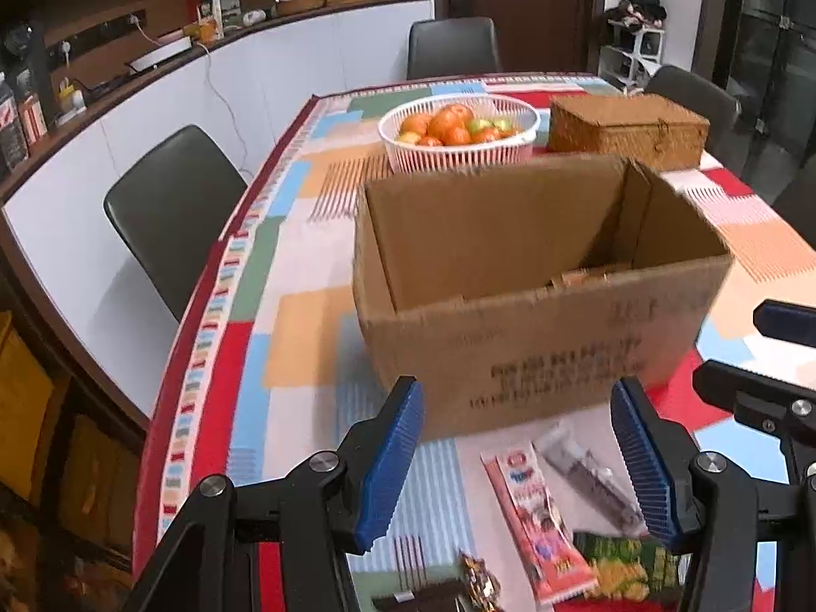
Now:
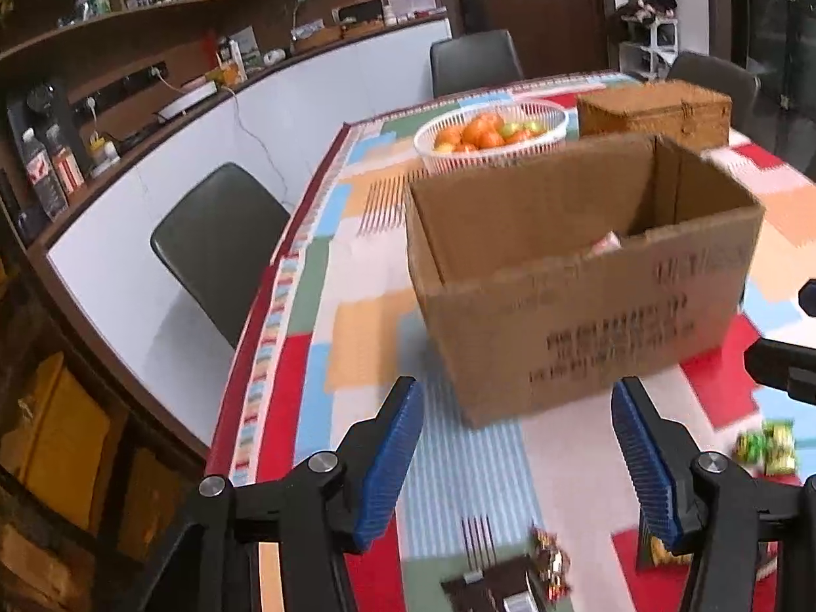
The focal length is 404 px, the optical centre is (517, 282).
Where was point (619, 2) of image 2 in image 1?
[608, 5]
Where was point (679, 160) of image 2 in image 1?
[650, 188]
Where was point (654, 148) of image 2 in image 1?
[625, 171]
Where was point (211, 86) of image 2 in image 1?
[186, 41]
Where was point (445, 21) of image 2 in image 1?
[430, 2]
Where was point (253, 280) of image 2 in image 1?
[201, 254]
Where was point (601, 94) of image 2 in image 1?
[577, 98]
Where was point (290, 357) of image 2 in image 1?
[230, 346]
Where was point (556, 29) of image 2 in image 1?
[540, 23]
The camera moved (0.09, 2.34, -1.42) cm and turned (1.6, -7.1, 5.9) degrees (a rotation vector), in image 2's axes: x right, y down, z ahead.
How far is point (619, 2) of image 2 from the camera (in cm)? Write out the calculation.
Match in image 1: (608, 5)
Lens distortion: too large to triangulate
Depth ≈ 192.4 cm
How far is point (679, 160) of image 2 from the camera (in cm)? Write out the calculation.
Match in image 1: (650, 188)
Lens distortion: too large to triangulate
Depth ≈ 32.1 cm
